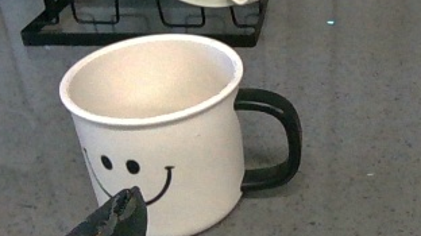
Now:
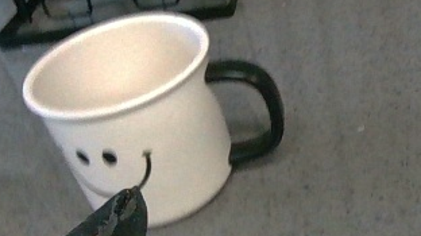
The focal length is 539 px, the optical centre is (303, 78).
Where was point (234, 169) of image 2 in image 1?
[243, 195]
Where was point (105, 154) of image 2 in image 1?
[129, 163]
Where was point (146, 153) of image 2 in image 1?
[168, 167]
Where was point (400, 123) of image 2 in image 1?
[408, 174]
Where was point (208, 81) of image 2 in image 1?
[236, 107]
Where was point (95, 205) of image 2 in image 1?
hidden
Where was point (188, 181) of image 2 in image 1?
[201, 201]
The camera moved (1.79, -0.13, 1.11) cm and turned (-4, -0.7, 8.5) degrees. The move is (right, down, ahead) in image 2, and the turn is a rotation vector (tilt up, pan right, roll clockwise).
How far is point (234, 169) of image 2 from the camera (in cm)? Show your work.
Same point in image 1: (243, 195)
Lens distortion: small
With the camera's turn undone = (243, 195) rotated by (4, 0.7, -8.5) degrees = (265, 163)
Parallax in x = 265 − 234 = 31 px
Pixels from centre = 265 − 303 = -38 px
Depth = (focal length × move right − pixels from centre × move ahead) ÷ parallax = (539 × 1.79 − (-38) × 1.11) ÷ 31 = (964.81 − (-42.18)) ÷ 31 = 1006.99 ÷ 31 = 32.5 cm
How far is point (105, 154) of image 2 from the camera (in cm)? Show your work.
Same point in image 1: (129, 163)
Lens distortion: small
With the camera's turn undone = (129, 163) rotated by (4, 0.7, -8.5) degrees = (149, 149)
Parallax in x = 149 − 105 = 44 px
Pixels from centre = 149 − 303 = -154 px
Depth = (focal length × move right − pixels from centre × move ahead) ÷ parallax = (539 × 1.79 − (-154) × 1.11) ÷ 44 = (964.81 − (-170.94)) ÷ 44 = 1135.75 ÷ 44 = 25.8 cm
